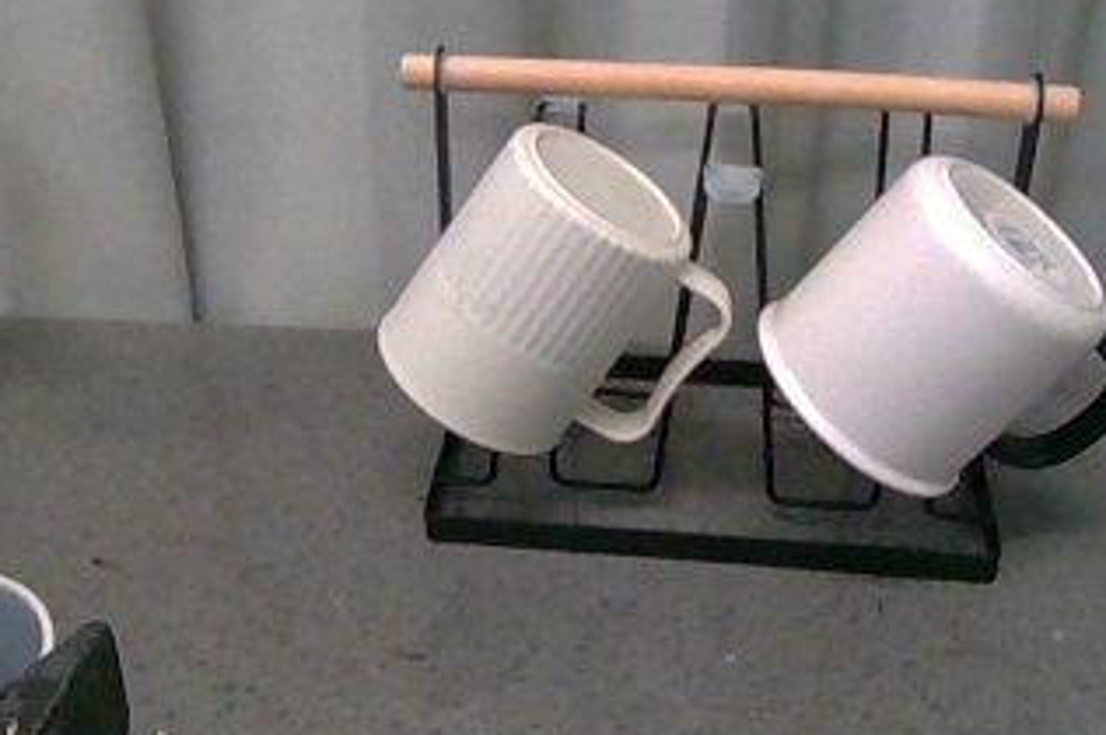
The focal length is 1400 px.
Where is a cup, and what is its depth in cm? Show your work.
Position in the image: (526, 299)
Opposite edges: (472, 442), (654, 185)
Span in the image = √((654 - 472)² + (442 - 185)²) = 315 px
Physical span ≈ 11.5 cm
Distance from the camera = focal length × physical span / span in the image = 1400 × 11.5 / 315 = 51.1 cm
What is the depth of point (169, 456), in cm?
61.2
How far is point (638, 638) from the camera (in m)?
0.511
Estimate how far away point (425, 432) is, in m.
0.628
